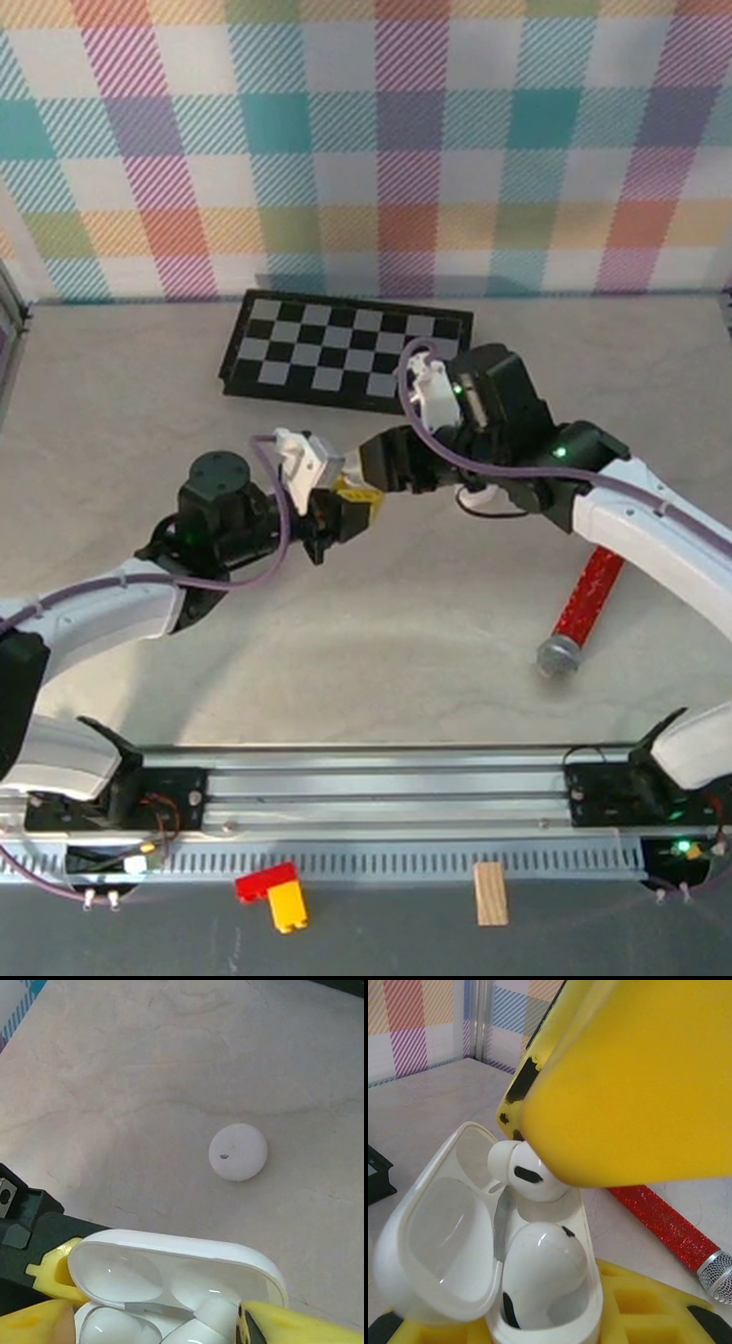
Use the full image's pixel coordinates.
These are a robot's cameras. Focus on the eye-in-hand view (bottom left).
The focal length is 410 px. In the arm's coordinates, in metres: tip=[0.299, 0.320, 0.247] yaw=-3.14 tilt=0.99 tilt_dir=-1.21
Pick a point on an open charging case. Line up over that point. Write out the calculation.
Open charging case: at (133, 1275)
Where the gripper would land: (179, 1324)
Error right in the picture ≈ -0.010 m
Error up in the picture ≈ 0.012 m
Picture right, in the arm's axes = (cos(yaw), sin(yaw)) = (cos(-3.14), sin(-3.14)) = (-1.000, -0.002)
Picture up, in the arm's axes = (-sin(yaw), cos(yaw)) = (0.002, -1.000)
Move = error right × picture right + error up × picture up = -0.010 × (-1.000, -0.002) + 0.012 × (0.002, -1.000) = (0.010, -0.012) m
Target = tip + move = (0.299, 0.320) + (0.010, -0.012) = (0.309, 0.308) m
Distance to move = √(0.010² + (-0.012)²) = 0.016 m
Lined up before moving (within 0.02 m)? 0.016 < 0.02, so yes
